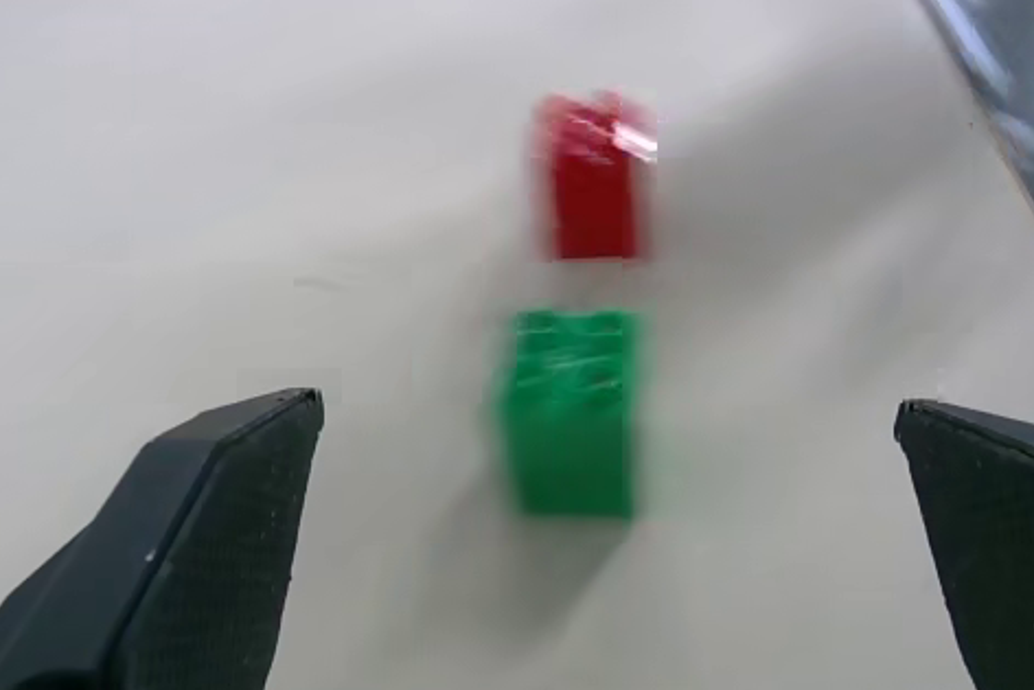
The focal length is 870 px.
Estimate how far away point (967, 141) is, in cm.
30.9
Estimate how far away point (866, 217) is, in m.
0.282
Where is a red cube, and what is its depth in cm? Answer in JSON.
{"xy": [592, 176], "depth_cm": 26.2}
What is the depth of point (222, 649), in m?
0.072
